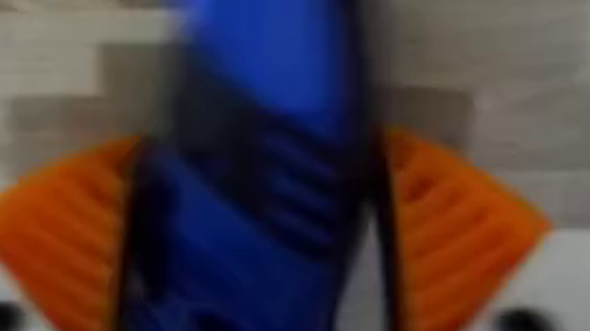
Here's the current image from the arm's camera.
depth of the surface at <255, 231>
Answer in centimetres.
17.3cm.
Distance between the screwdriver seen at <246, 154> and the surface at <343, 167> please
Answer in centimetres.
That's roughly 2.1cm.
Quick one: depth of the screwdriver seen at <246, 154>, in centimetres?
17.1cm, roughly.
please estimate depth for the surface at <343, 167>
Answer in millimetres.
Maybe 173mm.
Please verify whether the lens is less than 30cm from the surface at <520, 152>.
Yes
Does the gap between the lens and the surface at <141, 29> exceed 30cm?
No
